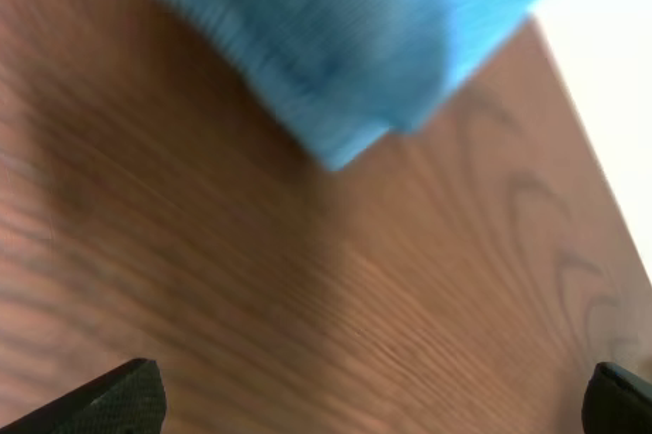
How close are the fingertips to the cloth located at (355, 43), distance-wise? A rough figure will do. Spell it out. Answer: one hundred twenty-four millimetres
